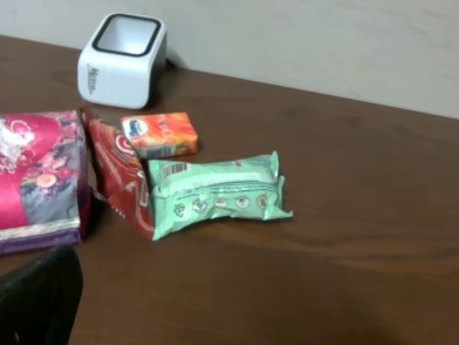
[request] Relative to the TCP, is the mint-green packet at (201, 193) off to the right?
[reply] no
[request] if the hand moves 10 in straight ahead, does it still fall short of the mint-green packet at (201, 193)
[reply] no
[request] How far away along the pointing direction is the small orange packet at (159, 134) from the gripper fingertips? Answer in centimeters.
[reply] roughly 28.8 cm
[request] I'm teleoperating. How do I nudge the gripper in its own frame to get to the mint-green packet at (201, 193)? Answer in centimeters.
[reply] 5.6 cm to the left, then 10.3 cm down, then 20.0 cm forward
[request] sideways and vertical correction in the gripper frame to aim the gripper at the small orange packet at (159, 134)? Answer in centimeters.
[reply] 11.3 cm to the left, then 8.8 cm down
